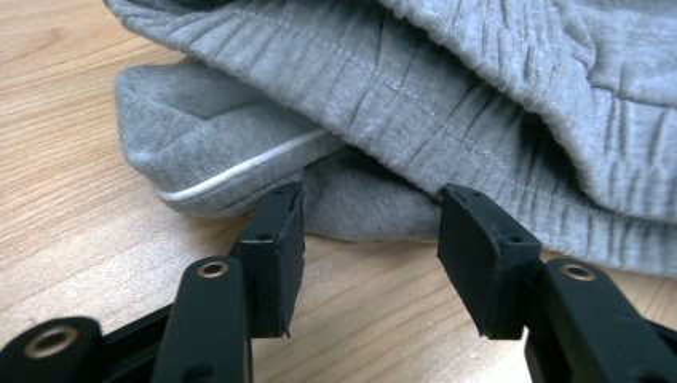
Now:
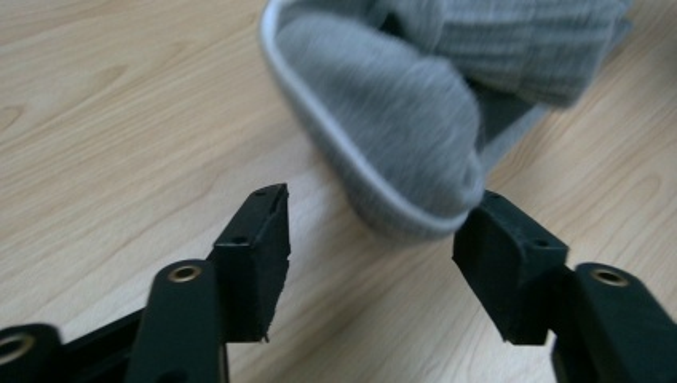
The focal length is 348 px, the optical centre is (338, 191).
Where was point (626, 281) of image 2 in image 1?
on the gripper
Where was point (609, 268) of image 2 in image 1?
on the gripper
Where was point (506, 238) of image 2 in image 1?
on the gripper
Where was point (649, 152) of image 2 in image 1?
out of view
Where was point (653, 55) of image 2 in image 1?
out of view
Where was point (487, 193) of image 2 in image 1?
on the gripper
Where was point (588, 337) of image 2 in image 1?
on the gripper
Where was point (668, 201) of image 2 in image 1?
out of view
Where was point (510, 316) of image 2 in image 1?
on the gripper
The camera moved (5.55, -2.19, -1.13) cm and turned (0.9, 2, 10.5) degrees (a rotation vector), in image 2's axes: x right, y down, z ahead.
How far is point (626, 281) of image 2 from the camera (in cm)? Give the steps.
In image 1: it moves with the camera, so can't triangulate
Estimated depth ≈ 6.3 cm
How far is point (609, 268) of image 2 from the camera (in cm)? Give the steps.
In image 1: it moves with the camera, so can't triangulate
Estimated depth ≈ 6.7 cm
